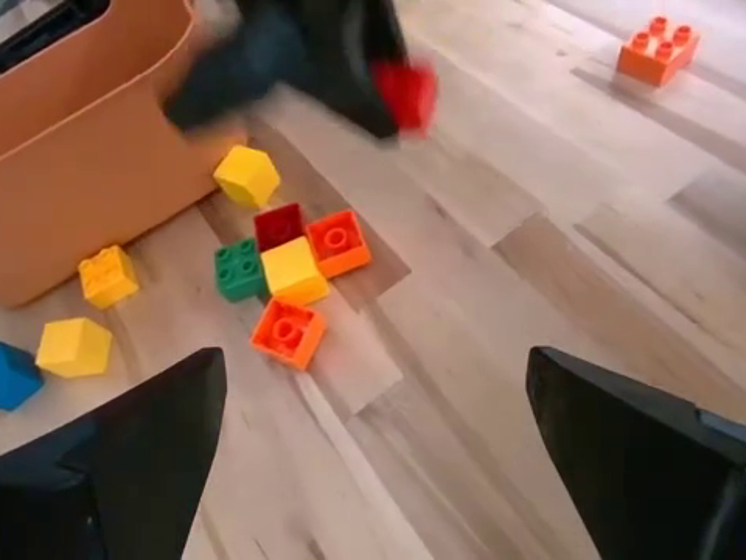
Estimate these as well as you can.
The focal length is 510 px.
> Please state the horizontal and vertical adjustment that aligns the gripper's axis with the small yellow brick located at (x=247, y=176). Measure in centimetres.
left: 7.0 cm, then up: 0.1 cm
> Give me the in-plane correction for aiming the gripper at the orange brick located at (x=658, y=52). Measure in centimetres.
right: 19.0 cm, then up: 8.0 cm
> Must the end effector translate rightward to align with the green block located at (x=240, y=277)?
no
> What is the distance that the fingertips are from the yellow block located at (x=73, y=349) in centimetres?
27.2 cm
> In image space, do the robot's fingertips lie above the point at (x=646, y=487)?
yes
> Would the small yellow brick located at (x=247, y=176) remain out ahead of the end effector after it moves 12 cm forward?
yes
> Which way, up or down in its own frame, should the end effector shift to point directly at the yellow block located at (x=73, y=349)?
down
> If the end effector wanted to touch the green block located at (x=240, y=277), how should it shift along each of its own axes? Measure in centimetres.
left: 7.1 cm, then down: 5.5 cm, then forward: 20.4 cm
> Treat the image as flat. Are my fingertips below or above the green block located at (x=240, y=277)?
below
